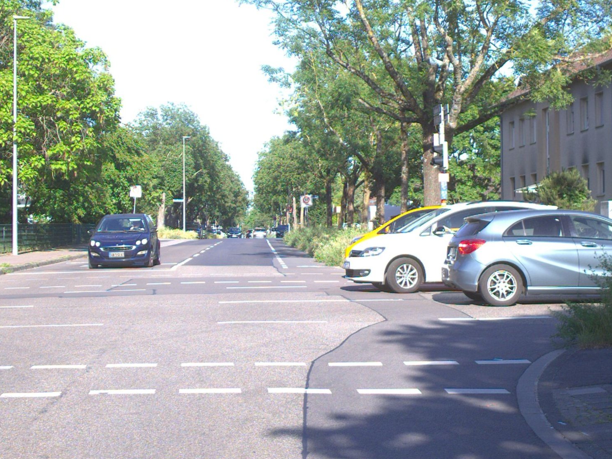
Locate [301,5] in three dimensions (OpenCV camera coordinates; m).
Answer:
(-0.14, -6.17, 39.23)

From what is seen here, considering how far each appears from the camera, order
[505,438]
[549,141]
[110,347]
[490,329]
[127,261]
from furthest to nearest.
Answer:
[549,141], [127,261], [490,329], [110,347], [505,438]

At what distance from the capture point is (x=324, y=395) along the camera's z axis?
11.3m

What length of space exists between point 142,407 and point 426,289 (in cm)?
1411

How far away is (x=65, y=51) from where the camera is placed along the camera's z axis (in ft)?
173

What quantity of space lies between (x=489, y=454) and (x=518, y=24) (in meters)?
28.0

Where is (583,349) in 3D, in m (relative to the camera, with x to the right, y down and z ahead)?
(2.81, 1.21, 14.43)

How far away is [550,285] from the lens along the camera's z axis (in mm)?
20967

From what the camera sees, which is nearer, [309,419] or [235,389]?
[309,419]

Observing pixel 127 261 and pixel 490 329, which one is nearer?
pixel 490 329

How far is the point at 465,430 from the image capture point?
9.69m

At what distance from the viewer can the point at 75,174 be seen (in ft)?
211

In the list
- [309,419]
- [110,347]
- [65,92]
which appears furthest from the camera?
[65,92]

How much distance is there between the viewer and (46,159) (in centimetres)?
5260

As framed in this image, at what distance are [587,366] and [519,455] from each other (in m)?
4.27

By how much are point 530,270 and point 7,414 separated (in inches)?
468

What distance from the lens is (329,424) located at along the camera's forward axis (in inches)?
388

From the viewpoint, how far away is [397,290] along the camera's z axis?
25.3 metres

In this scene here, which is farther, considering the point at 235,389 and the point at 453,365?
the point at 453,365

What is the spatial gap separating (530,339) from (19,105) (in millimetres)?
38391

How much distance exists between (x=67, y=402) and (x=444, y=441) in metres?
3.21

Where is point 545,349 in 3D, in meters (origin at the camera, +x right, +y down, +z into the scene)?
(2.48, 1.23, 14.77)

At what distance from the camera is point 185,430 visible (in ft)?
31.4
